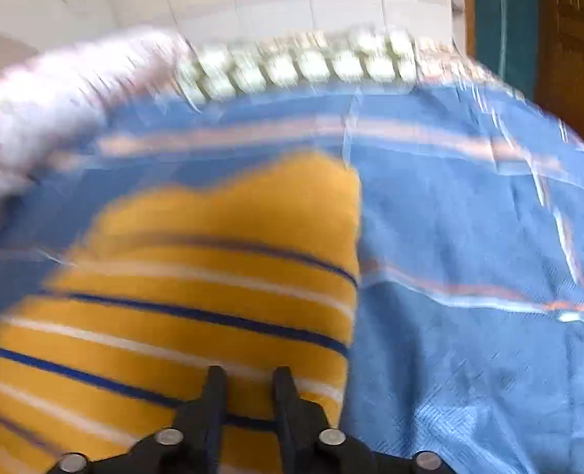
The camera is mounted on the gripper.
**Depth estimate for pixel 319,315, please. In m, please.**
About 0.144 meters.

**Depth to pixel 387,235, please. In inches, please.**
It's 8.9 inches away.

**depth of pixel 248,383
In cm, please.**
Estimated at 11.7 centimeters.

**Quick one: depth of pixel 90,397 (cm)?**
About 10.8 centimeters.

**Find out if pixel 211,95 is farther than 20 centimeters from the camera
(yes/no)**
Yes

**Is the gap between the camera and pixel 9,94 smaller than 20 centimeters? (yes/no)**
No

